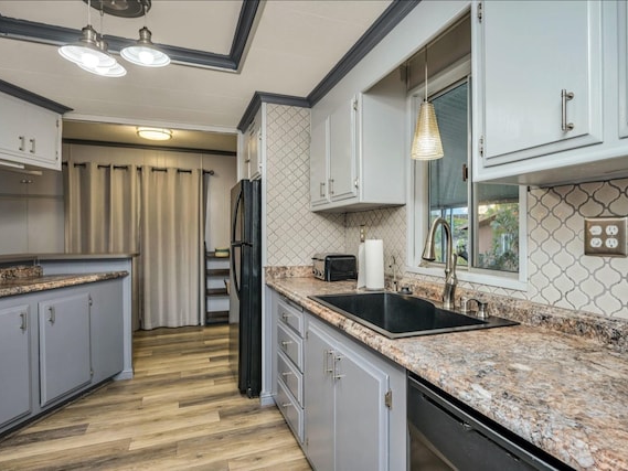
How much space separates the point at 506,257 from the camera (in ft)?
5.29

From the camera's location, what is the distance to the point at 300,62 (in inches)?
88.9

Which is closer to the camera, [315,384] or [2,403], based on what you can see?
[315,384]

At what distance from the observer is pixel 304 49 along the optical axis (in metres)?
2.09

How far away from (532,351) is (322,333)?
0.86m

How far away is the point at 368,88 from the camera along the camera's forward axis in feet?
6.67

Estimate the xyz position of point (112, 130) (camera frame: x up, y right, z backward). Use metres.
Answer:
(1.17, -2.25, -4.14)

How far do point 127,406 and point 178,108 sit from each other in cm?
235

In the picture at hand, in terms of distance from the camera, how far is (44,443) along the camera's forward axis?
2.17 metres

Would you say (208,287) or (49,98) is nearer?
(49,98)

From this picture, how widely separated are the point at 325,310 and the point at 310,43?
58.4 inches

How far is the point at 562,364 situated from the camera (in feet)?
2.88

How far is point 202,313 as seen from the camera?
4891mm

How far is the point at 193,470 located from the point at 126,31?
7.85ft

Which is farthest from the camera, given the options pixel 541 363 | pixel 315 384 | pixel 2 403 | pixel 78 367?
pixel 78 367

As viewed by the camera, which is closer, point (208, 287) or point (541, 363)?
point (541, 363)

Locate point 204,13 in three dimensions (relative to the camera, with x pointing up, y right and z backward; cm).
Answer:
(114, -56, -188)

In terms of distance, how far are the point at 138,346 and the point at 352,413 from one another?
134 inches

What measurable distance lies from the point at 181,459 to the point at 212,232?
3.39 metres

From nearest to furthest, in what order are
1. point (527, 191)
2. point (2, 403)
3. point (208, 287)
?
point (527, 191), point (2, 403), point (208, 287)

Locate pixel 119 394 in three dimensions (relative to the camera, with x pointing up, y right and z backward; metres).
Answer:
(-1.22, -1.48, -2.83)

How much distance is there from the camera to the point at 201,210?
490cm

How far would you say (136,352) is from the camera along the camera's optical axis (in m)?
3.81
